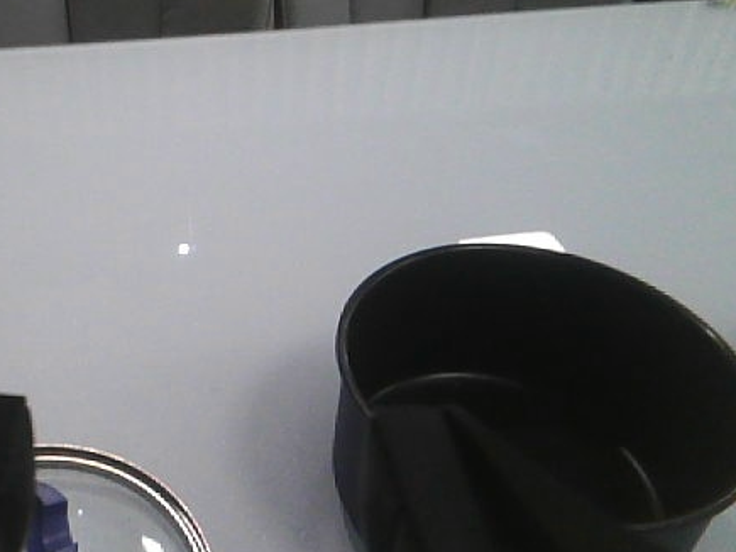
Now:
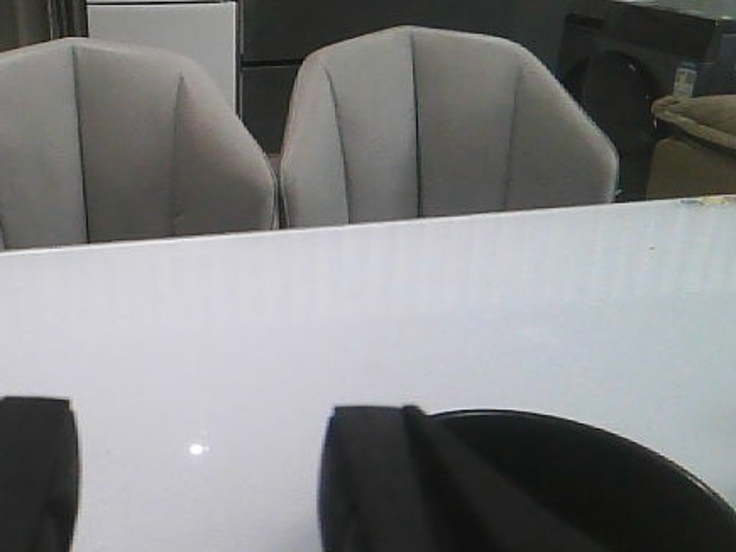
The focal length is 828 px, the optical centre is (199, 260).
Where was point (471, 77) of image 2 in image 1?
out of view
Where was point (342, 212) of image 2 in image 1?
[343, 5]
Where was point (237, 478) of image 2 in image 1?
[226, 299]
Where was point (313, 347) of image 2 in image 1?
[308, 161]
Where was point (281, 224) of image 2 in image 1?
[277, 18]
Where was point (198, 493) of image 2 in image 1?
[186, 314]
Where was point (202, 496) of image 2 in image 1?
[190, 317]
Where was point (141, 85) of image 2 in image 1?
out of view
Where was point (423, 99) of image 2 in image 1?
out of view
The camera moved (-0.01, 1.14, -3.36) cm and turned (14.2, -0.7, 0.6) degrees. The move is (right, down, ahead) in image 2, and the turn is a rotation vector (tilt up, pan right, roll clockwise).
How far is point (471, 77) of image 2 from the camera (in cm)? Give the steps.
In image 1: out of view, so can't triangulate
Depth ≈ 122.9 cm
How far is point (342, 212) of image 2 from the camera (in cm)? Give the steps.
In image 1: (343, 5)
Lens distortion: small
With the camera's turn undone = (343, 5) rotated by (-14.2, 0.7, -0.6) degrees = (345, 216)
Disparity in y = 216 - 212 = 4 px, too small to triangulate
Depth ≈ 120.8 cm
